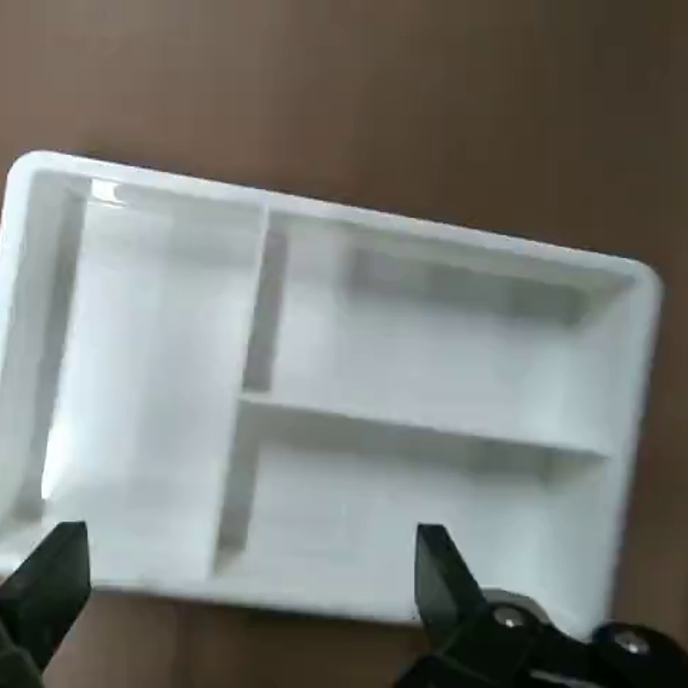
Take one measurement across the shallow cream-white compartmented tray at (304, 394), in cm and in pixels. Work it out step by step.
Physical size ≈ 14.6 cm
Edge pixels: (273, 608), (340, 205)
Size in the image = sqrt((340 - 273)^2 + (608 - 205)^2) = 409 px
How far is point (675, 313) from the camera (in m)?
0.24
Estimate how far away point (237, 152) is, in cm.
22.5
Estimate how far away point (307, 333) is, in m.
0.23
